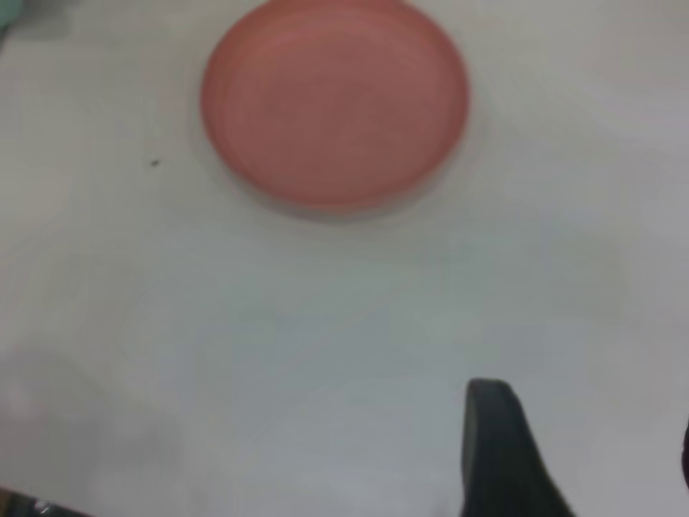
Depth of the spot at pixel [516, 501] from the viewer, in centimetres? A rough figure will do.
Answer:
~9 cm.
At what distance from the camera does the spot at pixel [424, 108] appear, in centimetres? A rough figure will do.
Answer:
~50 cm.
Along the viewing direction, how far away is the spot at pixel [376, 274], in centimetres? A rough figure will do.
Answer:
~45 cm.
How far from the camera would you say the spot at pixel [257, 330] is, in centimetres? A rough figure will do.
Answer:
~44 cm.
How much distance lies between the spot at pixel [257, 330] and the spot at pixel [115, 463], point to point, in centimetres? A rough figure will do.
Answer:
~12 cm.
